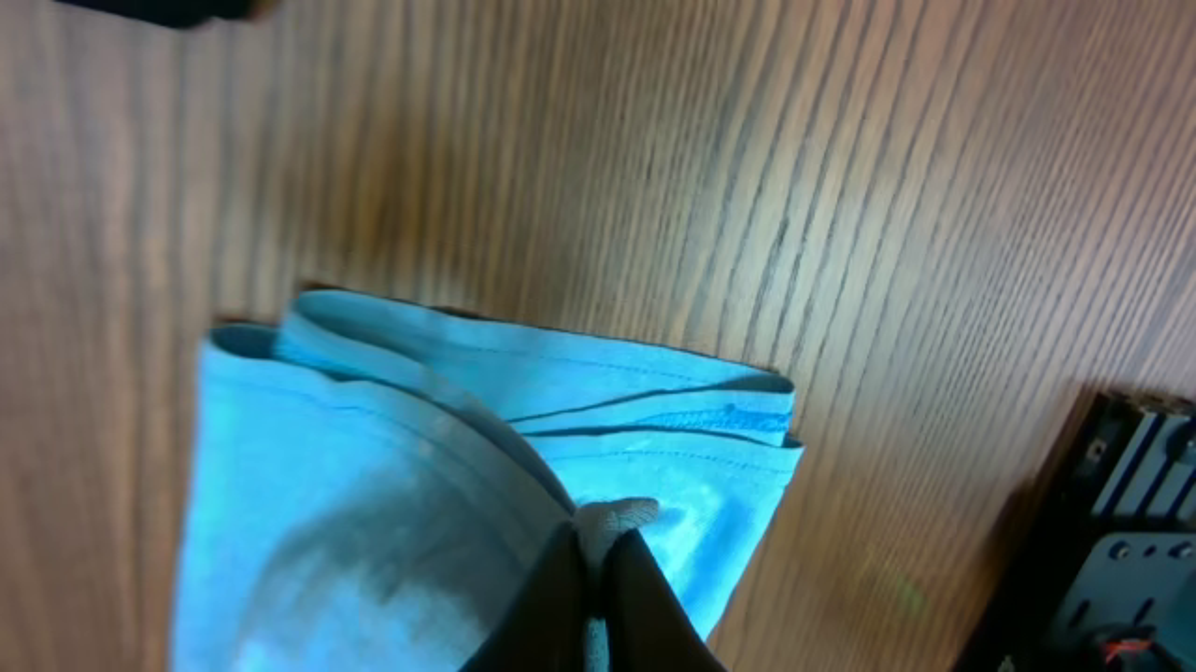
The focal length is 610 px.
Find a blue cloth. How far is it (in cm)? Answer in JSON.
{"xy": [417, 430], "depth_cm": 17.0}
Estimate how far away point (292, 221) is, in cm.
16.5
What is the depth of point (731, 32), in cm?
17.3
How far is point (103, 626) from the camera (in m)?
0.197
